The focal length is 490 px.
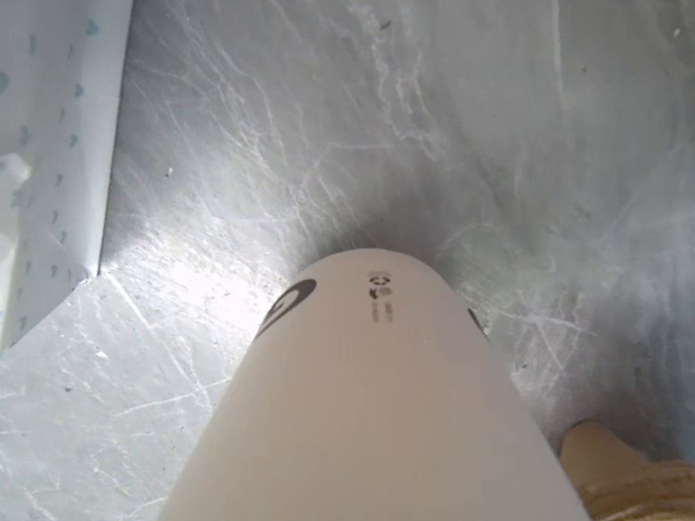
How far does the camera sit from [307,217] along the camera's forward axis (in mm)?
154

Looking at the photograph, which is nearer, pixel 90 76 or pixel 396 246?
pixel 90 76

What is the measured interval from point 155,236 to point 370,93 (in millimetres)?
79

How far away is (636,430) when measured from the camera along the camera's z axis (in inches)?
6.90

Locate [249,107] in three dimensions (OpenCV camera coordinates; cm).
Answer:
(-2.7, -3.9, 14.4)

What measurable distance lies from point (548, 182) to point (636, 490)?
8.4 cm

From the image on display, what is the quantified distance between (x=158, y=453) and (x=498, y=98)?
0.560ft

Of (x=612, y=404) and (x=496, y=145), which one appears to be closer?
(x=496, y=145)

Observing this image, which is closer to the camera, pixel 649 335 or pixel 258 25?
pixel 258 25

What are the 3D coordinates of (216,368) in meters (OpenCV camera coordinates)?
(-0.046, 0.037, 0.176)

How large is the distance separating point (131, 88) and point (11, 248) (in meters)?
0.053

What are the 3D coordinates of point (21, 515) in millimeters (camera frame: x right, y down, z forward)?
(-138, 102, 210)

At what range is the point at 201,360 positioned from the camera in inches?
6.91

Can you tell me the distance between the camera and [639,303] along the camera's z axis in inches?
6.19

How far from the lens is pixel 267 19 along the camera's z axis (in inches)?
5.34

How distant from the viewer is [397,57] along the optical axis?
13.7 centimetres

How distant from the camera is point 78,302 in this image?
6.69 inches

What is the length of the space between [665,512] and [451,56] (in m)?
0.124

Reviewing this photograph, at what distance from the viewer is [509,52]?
13.4cm

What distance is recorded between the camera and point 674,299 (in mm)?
156
